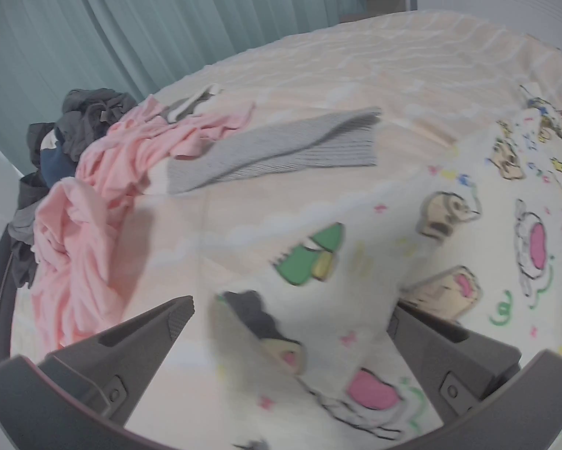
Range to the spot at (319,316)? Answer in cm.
9.3 cm

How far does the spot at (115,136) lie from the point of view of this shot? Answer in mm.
193 mm

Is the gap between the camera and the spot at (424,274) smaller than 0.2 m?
yes

